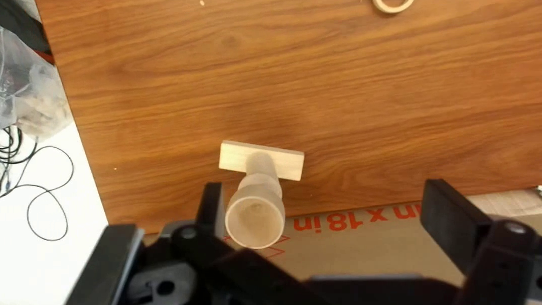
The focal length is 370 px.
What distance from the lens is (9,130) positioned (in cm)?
121.8

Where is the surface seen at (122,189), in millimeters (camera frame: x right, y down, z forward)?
(-190, 47, 467)

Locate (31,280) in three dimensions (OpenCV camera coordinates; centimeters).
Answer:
(-93.7, 50.1, 141.7)

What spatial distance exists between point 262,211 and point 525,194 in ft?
1.096

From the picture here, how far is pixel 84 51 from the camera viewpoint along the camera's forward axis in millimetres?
418

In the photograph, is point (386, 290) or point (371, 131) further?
point (371, 131)

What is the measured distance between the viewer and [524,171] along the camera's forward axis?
42.5 cm

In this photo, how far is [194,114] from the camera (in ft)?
1.418

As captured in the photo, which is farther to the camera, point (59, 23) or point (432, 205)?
point (59, 23)

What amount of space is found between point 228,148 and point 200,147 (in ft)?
0.204

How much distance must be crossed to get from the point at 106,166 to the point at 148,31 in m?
0.176

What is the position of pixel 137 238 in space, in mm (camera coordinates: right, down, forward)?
(-40, 25, 108)

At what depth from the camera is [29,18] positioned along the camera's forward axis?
110.1 centimetres

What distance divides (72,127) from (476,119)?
1.204 m

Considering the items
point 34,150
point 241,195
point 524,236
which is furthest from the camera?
point 34,150

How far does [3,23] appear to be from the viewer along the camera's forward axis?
1.027 meters

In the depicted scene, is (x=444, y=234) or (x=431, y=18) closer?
(x=444, y=234)

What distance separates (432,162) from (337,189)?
0.112 meters

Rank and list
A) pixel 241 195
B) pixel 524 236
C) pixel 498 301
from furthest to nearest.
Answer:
pixel 241 195 > pixel 524 236 > pixel 498 301

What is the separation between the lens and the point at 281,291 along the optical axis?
83 mm

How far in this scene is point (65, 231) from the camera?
133.6 centimetres

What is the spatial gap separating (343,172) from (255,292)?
36.8cm

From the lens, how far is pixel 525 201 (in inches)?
16.88
